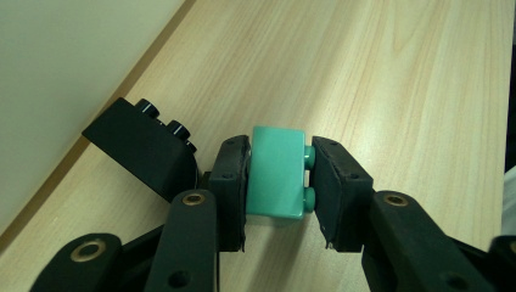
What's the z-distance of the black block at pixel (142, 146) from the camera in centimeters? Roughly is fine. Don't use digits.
Nine centimetres.

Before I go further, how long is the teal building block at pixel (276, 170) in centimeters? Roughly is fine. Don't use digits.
Three centimetres.

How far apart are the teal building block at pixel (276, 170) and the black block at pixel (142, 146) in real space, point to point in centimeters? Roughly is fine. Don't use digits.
Five centimetres.

